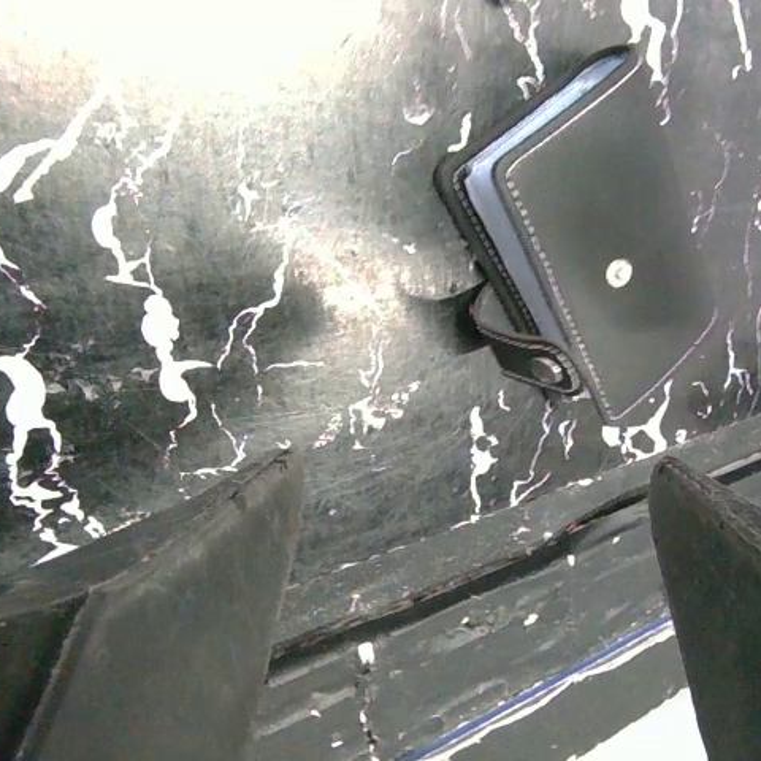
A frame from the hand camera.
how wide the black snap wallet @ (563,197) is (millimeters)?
70 millimeters

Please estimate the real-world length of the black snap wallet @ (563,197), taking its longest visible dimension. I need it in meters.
0.107 meters

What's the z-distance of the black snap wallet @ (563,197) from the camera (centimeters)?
20.0 centimeters

